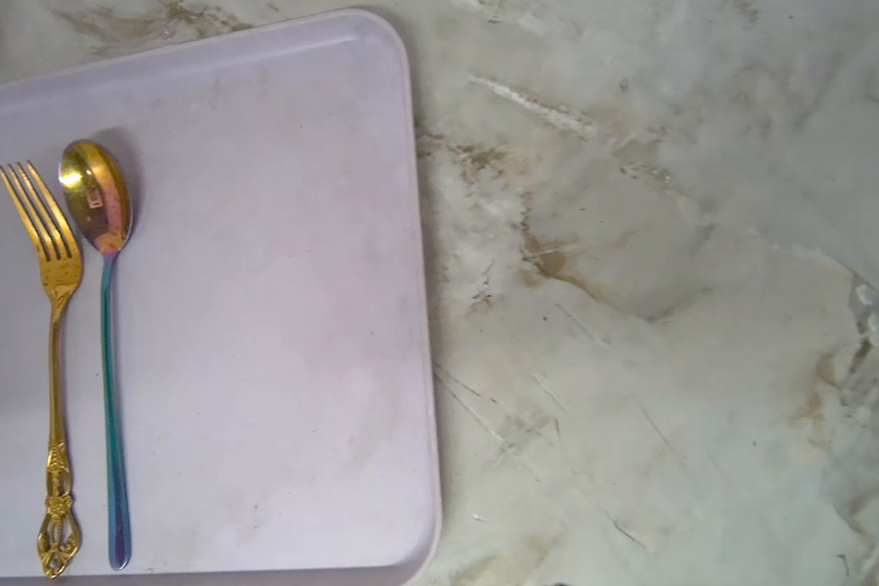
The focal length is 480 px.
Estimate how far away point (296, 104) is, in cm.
25.5
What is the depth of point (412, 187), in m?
0.238
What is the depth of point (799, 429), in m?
0.204
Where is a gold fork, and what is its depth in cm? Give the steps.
Pixel: (44, 220)
Edge pixels: (36, 171), (75, 554)
Apparent span = sqrt((75 - 36)**2 + (554 - 171)**2) = 385 px
Real span ~ 19.8 cm
Distance = focal length * real span / apparent span = 480 * 19.8 / 385 = 24.7 cm
